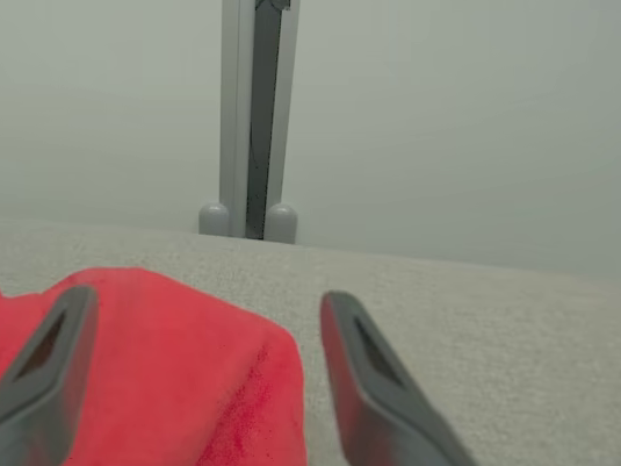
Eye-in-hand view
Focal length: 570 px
> Measure how much further back the spot at pixel <76, 49> is relative to the spot at pixel <300, 300>. Measure in inches.
approximately 11.9 inches
> Measure how much further back the spot at pixel <517, 141> is relative to the spot at pixel <109, 458>. Measure in inches.
approximately 21.3 inches
> Measure how much further back the spot at pixel <390, 221> is relative to the spot at pixel <171, 24>. Measure in inches.
approximately 4.2 inches
